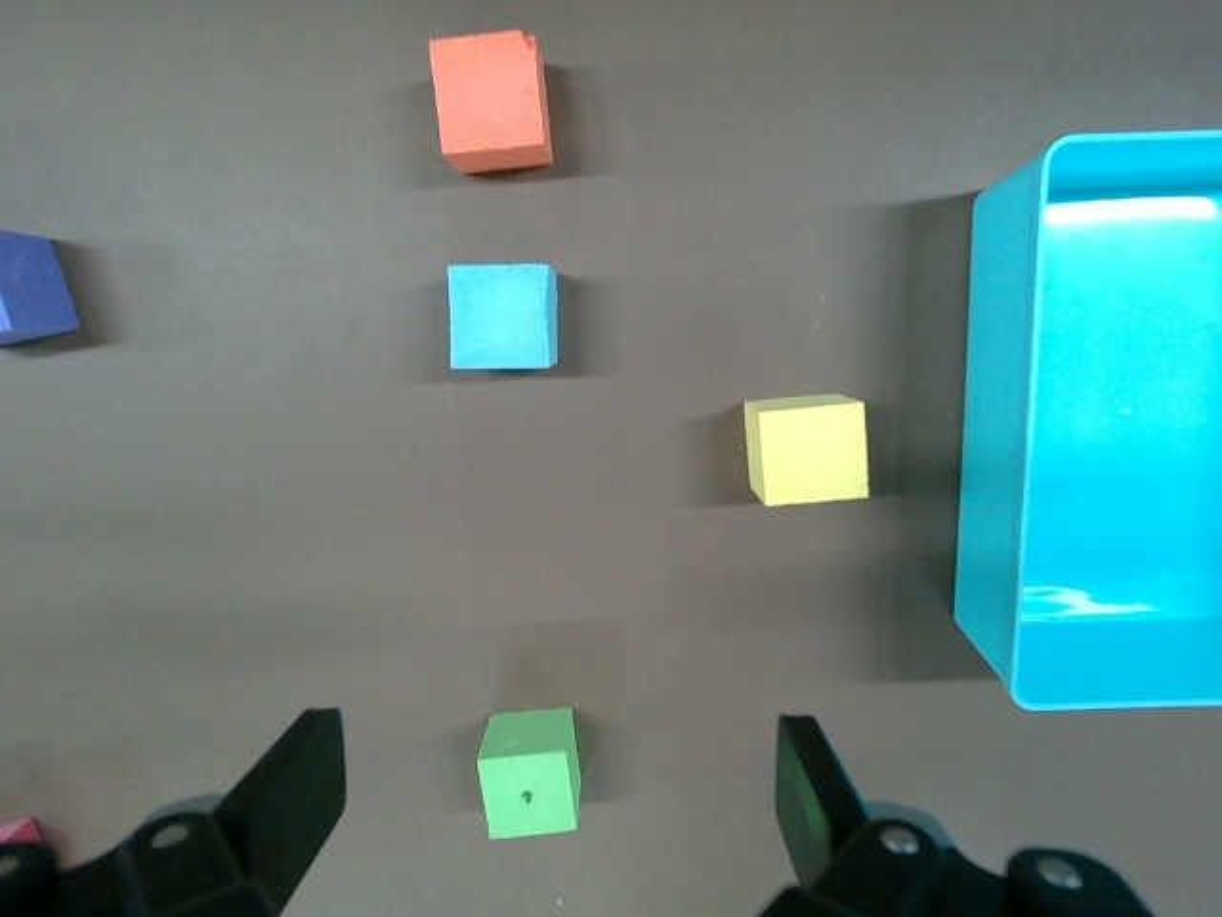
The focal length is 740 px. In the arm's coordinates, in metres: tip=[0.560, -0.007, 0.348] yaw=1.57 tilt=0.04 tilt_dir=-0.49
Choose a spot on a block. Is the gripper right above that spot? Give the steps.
Block: pixel (489, 86)
Going straight down, the gripper lands at: (604, 470)
Gap right in the image ~ -0.060 m
Gap up in the image ~ 0.232 m
Image right, in the arm's axes = (cos(yaw), sin(yaw)) = (cos(1.57), sin(1.57)) = (0.001, 1.000)
Image up, in the arm's axes = (-sin(yaw), cos(yaw)) = (-1.000, 0.001)
Move = gap right * image right + gap up * image up = -0.060 * (0.001, 1.000) + 0.232 * (-1.000, 0.001) = (-0.232, -0.060) m
Target = tip + move = (0.560, -0.007) + (-0.232, -0.060) = (0.328, -0.067) m
Length of the move = sqrt((-0.232)**2 + (-0.060)**2) = 0.240 m
Lined up (within 0.02 m)? 0.240 >= 0.02, so no
